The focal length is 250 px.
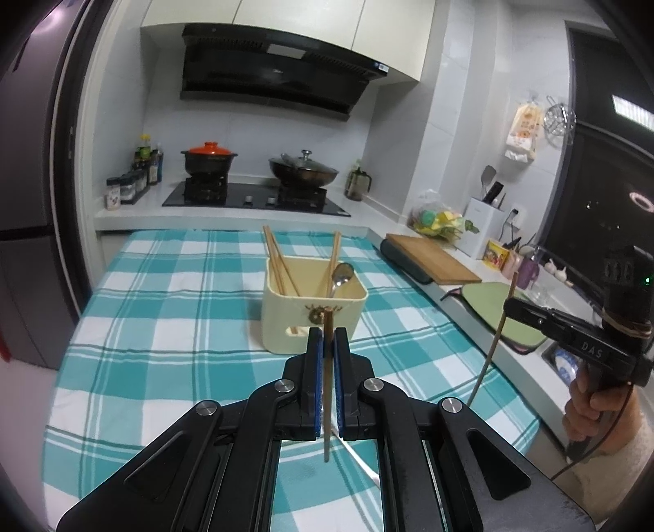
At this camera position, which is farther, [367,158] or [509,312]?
[367,158]

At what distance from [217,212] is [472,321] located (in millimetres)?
816

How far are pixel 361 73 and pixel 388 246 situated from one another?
2.680 ft

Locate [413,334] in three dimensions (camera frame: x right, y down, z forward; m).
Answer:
(0.195, 0.141, 0.523)

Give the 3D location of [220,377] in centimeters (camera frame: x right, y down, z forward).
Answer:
(-15.5, 16.0, 33.1)

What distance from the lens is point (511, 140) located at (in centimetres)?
75.5

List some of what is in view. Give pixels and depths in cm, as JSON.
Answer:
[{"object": "spoon", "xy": [341, 276], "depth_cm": 46.0}, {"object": "red-lidded pot", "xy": [209, 158], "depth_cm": 82.1}, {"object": "cream utensil holder", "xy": [313, 307], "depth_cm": 36.5}, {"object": "wooden board", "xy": [433, 258], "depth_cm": 75.6}, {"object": "teal checked tablecloth", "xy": [164, 327], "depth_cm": 37.6}, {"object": "wok", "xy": [303, 172], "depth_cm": 94.4}]

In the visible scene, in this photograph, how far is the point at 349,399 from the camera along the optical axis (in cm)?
6.9

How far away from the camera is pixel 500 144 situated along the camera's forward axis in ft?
2.855

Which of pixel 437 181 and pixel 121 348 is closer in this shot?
pixel 121 348

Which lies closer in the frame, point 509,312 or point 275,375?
point 509,312

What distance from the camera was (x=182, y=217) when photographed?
69.0 centimetres

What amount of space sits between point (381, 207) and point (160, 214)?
99.1 cm

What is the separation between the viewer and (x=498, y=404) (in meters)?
0.361

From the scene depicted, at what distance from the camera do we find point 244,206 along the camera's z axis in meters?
0.852

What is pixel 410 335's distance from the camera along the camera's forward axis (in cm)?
52.1

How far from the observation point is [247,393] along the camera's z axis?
321mm

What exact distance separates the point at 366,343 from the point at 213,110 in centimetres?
123.3
